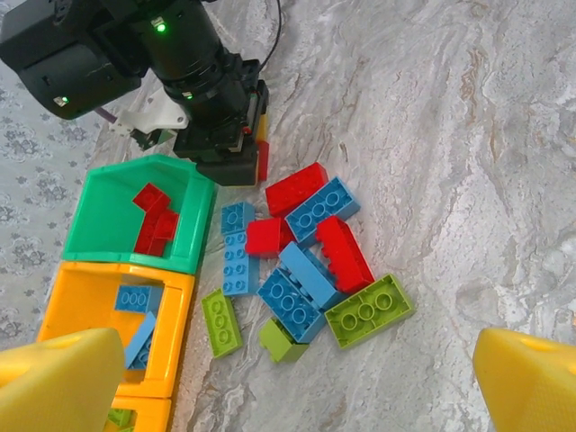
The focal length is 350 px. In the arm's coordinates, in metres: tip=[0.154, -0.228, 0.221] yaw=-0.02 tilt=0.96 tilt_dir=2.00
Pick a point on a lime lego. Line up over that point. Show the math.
Lime lego: at (369, 310)
Going straight down, the gripper lands at: (449, 355)
Error right in the image ≈ -0.052 m
Error up in the image ≈ 0.034 m
Image right, in the arm's axes = (cos(yaw), sin(yaw)) = (cos(-0.02), sin(-0.02)) = (1.000, -0.020)
Image up, in the arm's axes = (-sin(yaw), cos(yaw)) = (0.020, 1.000)
Move = error right * image right + error up * image up = -0.052 * (1.000, -0.020) + 0.034 * (0.020, 1.000) = (-0.051, 0.035) m
Target = tip + move = (0.154, -0.228) + (-0.051, 0.035) = (0.103, -0.193) m
Length of the move = sqrt((-0.051)^2 + 0.035^2) = 0.062 m
Lined up to begin with (within 0.02 m)? 0.062 >= 0.02, so no
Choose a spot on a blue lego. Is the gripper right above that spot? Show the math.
Blue lego: at (292, 301)
Going straight down, the gripper lands at: (449, 355)
Error right in the image ≈ -0.117 m
Error up in the image ≈ 0.046 m
Image right, in the arm's axes = (cos(yaw), sin(yaw)) = (cos(-0.02), sin(-0.02)) = (1.000, -0.020)
Image up, in the arm's axes = (-sin(yaw), cos(yaw)) = (0.020, 1.000)
Move = error right * image right + error up * image up = -0.117 * (1.000, -0.020) + 0.046 * (0.020, 1.000) = (-0.116, 0.048) m
Target = tip + move = (0.154, -0.228) + (-0.116, 0.048) = (0.038, -0.180) m
Length of the move = sqrt((-0.116)^2 + 0.048^2) = 0.126 m
Lined up (within 0.02 m)? 0.126 >= 0.02, so no
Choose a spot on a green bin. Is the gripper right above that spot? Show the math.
Green bin: at (108, 184)
Going straight down, the gripper lands at: (449, 355)
Error right in the image ≈ -0.370 m
Error up in the image ≈ 0.209 m
Image right, in the arm's axes = (cos(yaw), sin(yaw)) = (cos(-0.02), sin(-0.02)) = (1.000, -0.020)
Image up, in the arm's axes = (-sin(yaw), cos(yaw)) = (0.020, 1.000)
Move = error right * image right + error up * image up = -0.370 * (1.000, -0.020) + 0.209 * (0.020, 1.000) = (-0.366, 0.216) m
Target = tip + move = (0.154, -0.228) + (-0.366, 0.216) = (-0.212, -0.012) m
Length of the move = sqrt((-0.366)^2 + 0.216^2) = 0.425 m
Lined up (within 0.02 m)? 0.425 >= 0.02, so no
